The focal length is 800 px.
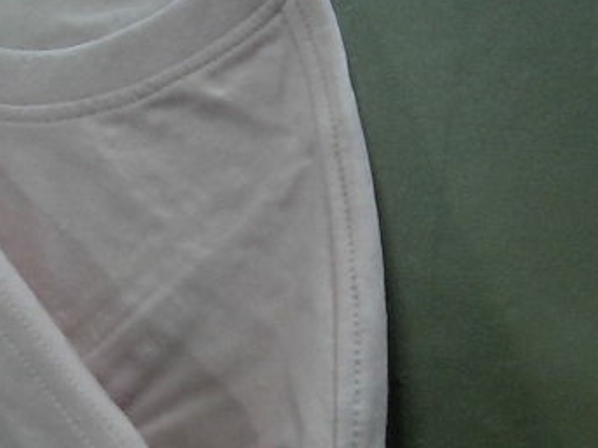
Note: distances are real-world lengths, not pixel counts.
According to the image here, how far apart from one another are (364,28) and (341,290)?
0.069 m

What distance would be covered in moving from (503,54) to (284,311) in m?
0.084

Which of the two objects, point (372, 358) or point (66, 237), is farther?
point (66, 237)

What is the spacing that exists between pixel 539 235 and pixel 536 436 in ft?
0.154

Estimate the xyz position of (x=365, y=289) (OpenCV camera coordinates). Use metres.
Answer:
(0.016, 0.016, 0.193)

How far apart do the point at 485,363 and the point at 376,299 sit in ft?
0.096

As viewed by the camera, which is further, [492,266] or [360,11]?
[360,11]

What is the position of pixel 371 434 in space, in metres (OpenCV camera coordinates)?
(0.016, 0.046, 0.175)

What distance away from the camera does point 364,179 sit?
0.203m

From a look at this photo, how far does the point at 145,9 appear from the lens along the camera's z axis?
0.733 feet

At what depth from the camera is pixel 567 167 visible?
19.7 cm

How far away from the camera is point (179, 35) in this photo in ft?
0.721

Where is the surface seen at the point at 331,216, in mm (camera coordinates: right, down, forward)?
(8, -2, 202)

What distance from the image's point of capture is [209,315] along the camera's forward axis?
0.659ft

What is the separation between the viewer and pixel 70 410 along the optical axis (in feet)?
0.609

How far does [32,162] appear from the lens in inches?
8.63

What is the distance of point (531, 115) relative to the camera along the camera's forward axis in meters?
0.201

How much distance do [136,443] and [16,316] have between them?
0.149 ft

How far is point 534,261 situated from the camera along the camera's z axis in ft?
0.632

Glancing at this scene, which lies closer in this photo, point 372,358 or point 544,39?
point 372,358
